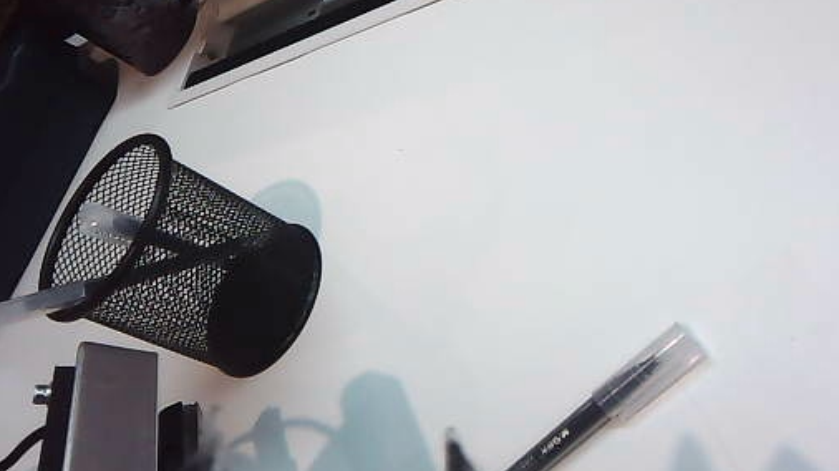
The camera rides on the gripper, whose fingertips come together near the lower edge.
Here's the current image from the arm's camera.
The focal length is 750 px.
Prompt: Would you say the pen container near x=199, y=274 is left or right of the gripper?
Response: left

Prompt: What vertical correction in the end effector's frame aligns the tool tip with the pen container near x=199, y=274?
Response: down: 13.9 cm

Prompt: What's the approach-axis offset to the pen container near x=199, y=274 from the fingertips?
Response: about 19.7 cm

